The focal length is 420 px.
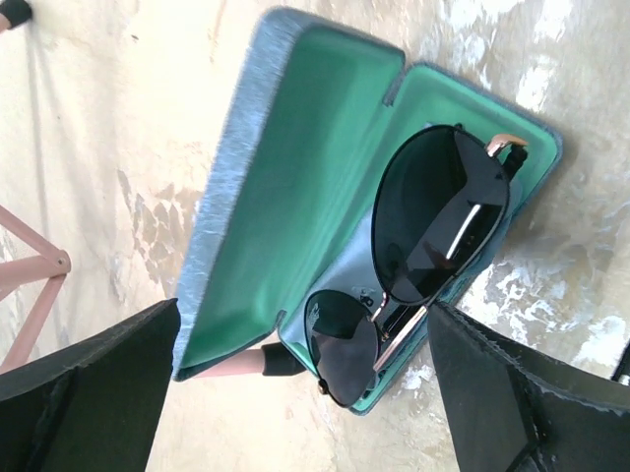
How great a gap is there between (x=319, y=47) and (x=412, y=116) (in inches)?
2.40

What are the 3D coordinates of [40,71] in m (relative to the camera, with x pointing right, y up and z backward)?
(-0.241, 0.145, -0.376)

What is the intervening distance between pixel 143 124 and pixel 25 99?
193mm

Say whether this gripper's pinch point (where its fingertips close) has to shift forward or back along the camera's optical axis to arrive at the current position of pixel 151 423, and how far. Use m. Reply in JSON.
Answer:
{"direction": "back", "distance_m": 0.027}

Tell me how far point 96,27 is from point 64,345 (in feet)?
1.131

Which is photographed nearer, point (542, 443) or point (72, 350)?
point (542, 443)

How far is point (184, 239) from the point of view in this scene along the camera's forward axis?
0.986ft

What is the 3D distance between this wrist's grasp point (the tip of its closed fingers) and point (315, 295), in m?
0.049

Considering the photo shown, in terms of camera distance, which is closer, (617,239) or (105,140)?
(617,239)

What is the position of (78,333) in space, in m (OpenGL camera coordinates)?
(-0.250, -0.104, -0.449)

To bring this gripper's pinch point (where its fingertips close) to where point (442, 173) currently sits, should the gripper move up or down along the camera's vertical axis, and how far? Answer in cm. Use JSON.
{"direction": "up", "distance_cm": 4.7}

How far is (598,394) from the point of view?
69mm

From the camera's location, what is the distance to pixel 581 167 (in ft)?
0.490

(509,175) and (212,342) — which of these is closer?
(509,175)

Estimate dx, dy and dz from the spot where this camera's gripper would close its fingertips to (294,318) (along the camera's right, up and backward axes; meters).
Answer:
(-0.006, -0.018, -0.075)

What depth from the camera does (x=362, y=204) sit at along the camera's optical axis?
7.55 inches

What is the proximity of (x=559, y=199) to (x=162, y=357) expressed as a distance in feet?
0.493

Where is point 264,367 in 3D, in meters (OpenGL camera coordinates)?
(-0.028, -0.073, -0.234)

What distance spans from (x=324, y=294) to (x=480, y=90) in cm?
10.5

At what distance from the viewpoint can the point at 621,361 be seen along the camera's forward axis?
154mm

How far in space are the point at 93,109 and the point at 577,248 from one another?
346 mm

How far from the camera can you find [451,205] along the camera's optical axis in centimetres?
14.3

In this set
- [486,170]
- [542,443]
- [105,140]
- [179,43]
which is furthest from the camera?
[105,140]

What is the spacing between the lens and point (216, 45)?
245mm

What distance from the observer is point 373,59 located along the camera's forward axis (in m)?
0.147

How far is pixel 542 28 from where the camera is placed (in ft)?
0.485

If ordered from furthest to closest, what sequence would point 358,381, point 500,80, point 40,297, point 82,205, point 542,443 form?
1. point 82,205
2. point 40,297
3. point 358,381
4. point 500,80
5. point 542,443
